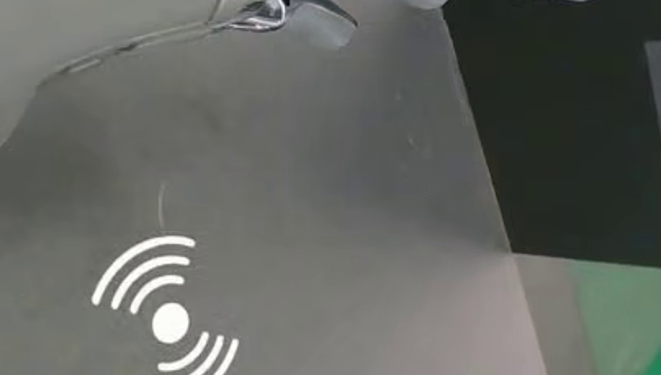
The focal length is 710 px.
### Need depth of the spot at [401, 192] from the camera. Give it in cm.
30.5 centimetres

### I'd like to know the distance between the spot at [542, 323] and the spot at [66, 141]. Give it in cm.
26.7 centimetres

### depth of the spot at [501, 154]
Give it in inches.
13.0 inches

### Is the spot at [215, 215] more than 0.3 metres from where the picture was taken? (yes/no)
no

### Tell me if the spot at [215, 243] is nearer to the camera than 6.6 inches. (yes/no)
no

